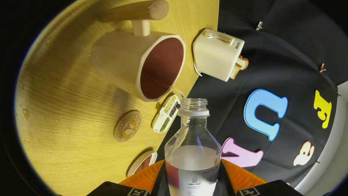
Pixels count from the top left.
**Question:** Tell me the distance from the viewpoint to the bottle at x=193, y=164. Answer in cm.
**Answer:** 9.0 centimetres.

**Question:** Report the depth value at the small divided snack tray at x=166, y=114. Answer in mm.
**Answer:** Roughly 365 millimetres from the viewpoint.

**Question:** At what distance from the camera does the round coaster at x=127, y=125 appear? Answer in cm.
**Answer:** About 23.4 centimetres from the camera.

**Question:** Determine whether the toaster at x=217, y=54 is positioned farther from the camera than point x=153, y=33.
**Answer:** Yes.

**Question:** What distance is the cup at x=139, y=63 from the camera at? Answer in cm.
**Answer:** Looks like 7.5 centimetres.

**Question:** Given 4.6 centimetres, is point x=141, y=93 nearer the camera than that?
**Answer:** No.

